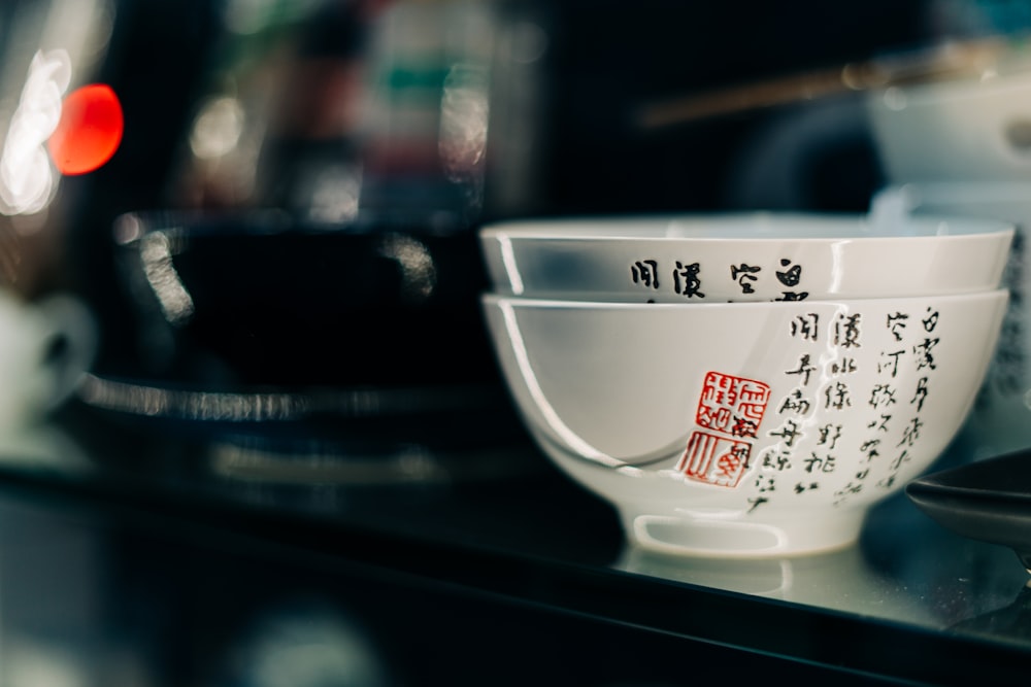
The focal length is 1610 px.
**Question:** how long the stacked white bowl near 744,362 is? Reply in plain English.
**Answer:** It comes to about 10.0cm.

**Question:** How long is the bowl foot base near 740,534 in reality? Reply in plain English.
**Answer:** It's about 5.0cm long.

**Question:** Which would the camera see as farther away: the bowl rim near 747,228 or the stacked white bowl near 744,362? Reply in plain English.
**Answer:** The farther one is the bowl rim.

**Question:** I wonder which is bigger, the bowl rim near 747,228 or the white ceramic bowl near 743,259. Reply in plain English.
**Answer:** It's the bowl rim.

